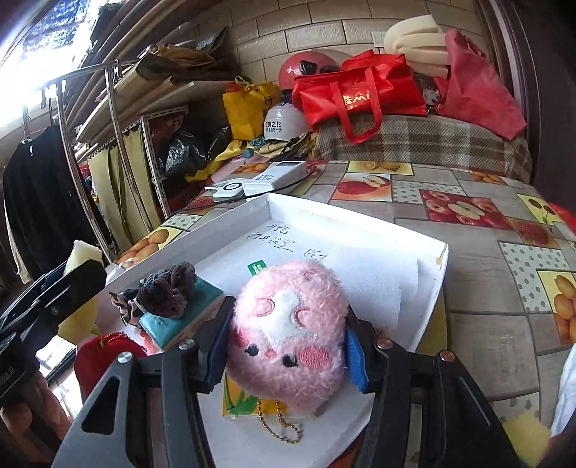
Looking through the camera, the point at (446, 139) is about 45.8 centimetres away.
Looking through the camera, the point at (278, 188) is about 37.9 centimetres away.
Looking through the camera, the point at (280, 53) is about 76.2 centimetres away.
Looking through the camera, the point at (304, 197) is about 39.0 centimetres away.
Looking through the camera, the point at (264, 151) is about 79.2 centimetres away.
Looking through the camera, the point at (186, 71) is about 59.8 centimetres away.
